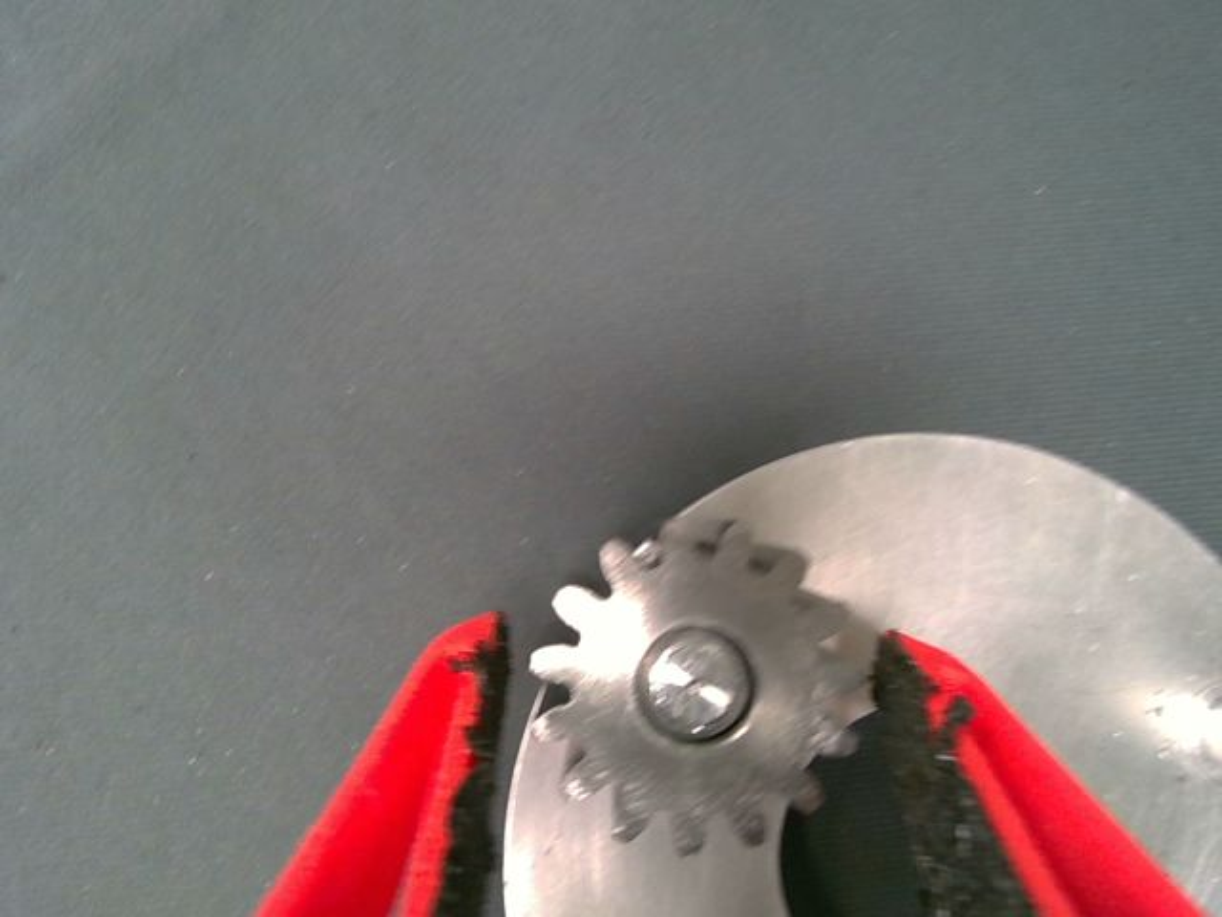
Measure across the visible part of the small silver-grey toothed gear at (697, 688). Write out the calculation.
Actual span ≈ 4.3 cm
Opposite edges: (692, 519), (702, 844)
Span in pixels = √((702 − 692)² + (844 − 519)²) = 325 px
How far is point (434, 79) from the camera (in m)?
0.128
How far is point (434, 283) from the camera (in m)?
0.126
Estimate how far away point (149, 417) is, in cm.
12.3
